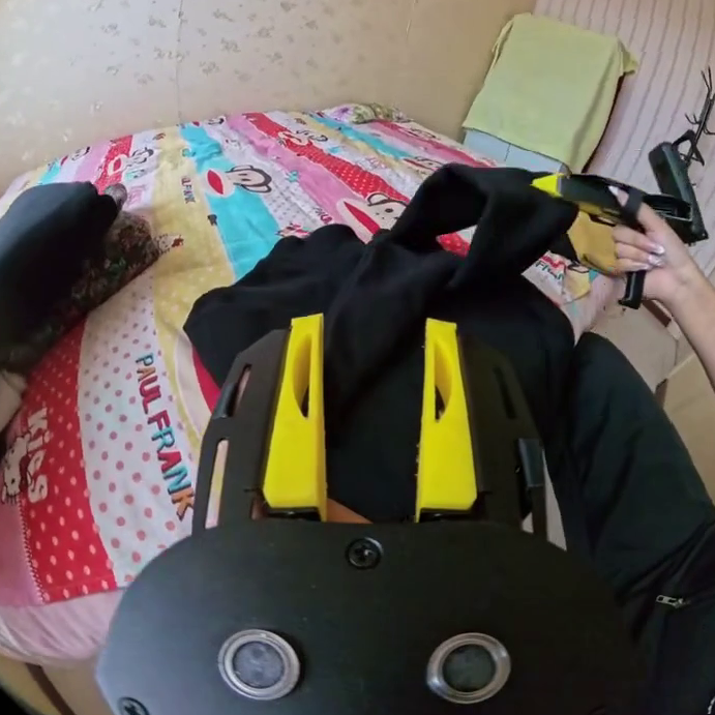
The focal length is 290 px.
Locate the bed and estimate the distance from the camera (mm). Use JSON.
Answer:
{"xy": [136, 317], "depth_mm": 323}

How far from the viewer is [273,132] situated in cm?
98.2

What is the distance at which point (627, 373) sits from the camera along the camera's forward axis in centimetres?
37.1

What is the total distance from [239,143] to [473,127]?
1995 mm

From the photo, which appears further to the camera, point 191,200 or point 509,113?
point 509,113

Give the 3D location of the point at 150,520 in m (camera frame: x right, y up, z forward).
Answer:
(-0.177, -0.143, 0.196)

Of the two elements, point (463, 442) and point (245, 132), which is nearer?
point (463, 442)

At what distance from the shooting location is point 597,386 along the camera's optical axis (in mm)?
393

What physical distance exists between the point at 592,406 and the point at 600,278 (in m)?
0.373

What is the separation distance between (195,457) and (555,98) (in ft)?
8.511

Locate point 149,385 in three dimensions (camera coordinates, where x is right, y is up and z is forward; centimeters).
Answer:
(-22.1, -3.4, 26.9)

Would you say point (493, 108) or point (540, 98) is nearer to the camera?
point (540, 98)

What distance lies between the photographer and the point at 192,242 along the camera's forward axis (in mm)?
435

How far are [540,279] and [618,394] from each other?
0.254 m

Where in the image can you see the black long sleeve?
(374, 306)

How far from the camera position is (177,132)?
2.996 feet

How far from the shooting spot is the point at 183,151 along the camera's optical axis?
2.459 feet

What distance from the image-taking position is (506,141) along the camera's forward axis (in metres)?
1.655

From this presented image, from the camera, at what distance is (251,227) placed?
494 millimetres
